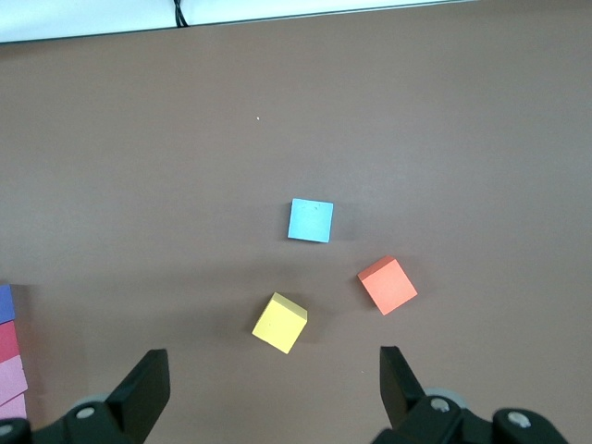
What's the distance from the claw tips to the blue block at column 311, row 216 (cm)? Answer in JSON.
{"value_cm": 37.6}
Is the orange cube at column 387, row 284 leftwards compared to the claw? Answer in JSON.
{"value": false}
What's the z-distance of the yellow block at column 282, row 321 from the camera (cm)? Answer in JSON.
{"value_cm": 53.2}
